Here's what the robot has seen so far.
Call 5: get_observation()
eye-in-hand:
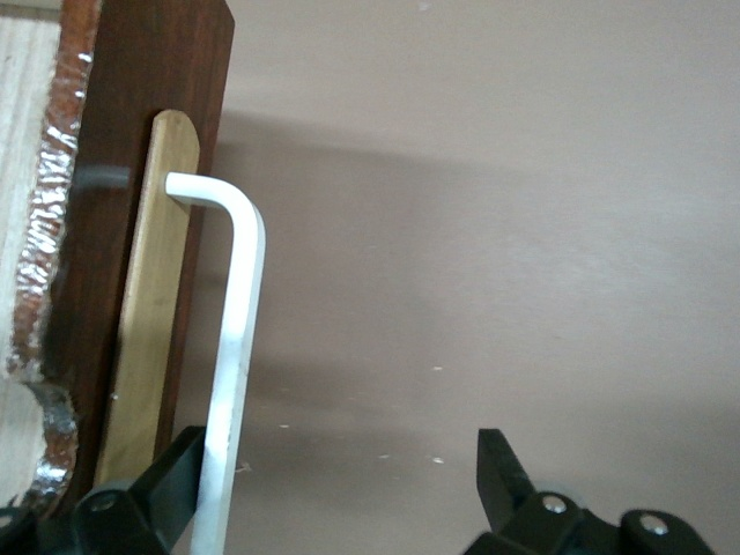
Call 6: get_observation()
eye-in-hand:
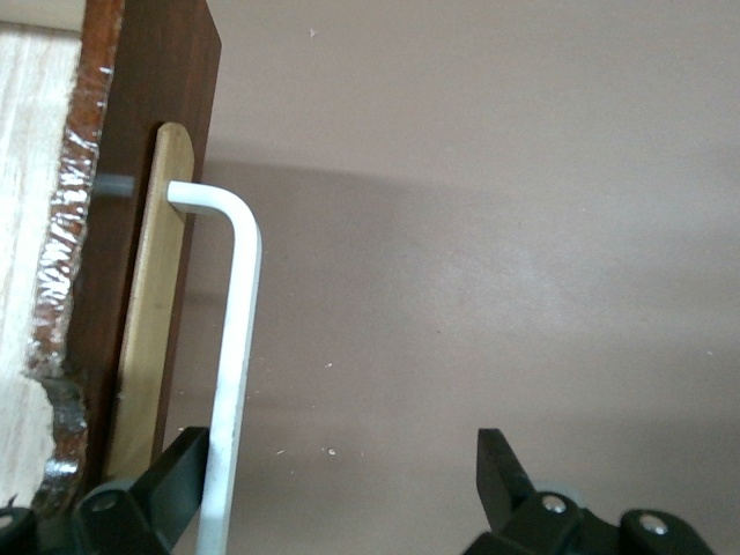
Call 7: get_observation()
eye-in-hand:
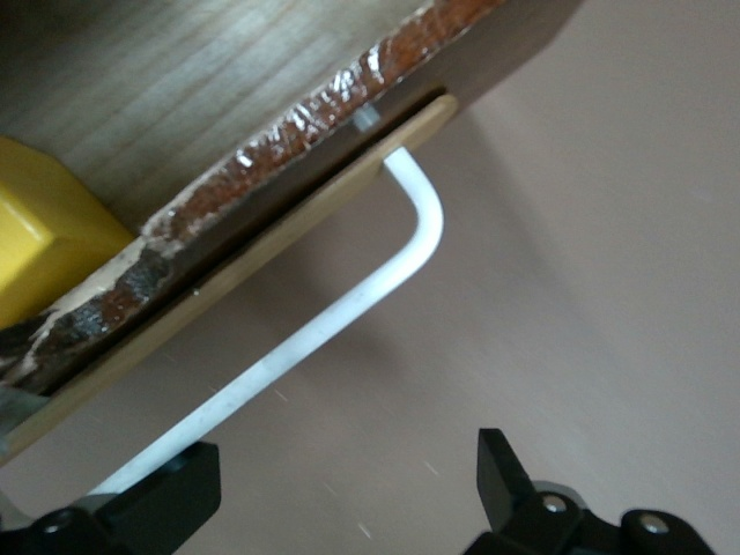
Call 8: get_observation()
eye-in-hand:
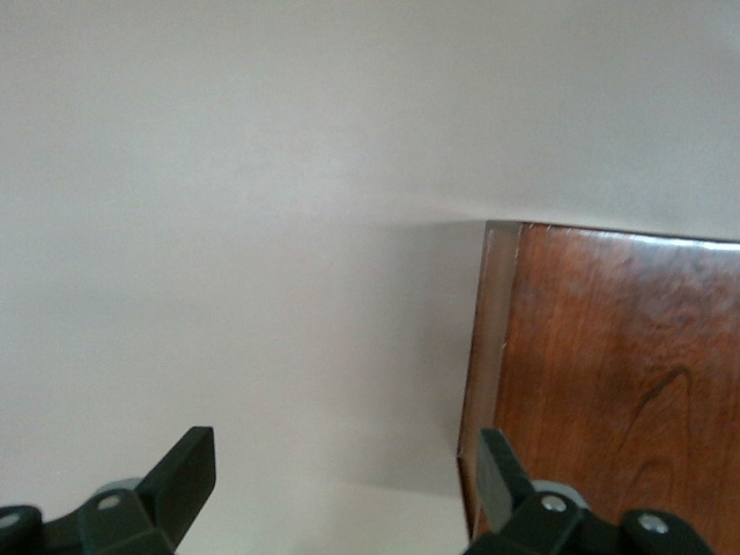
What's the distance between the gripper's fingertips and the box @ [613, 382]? About 0.331 metres straight-line.
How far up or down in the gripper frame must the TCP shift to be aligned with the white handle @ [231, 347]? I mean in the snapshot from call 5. Around 0.045 metres up, I think.
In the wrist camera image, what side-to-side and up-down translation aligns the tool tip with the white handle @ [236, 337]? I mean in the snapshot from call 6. You'd go 0.032 metres to the left and 0.048 metres up.
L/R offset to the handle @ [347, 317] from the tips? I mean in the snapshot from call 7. Approximately 0.004 metres to the right.
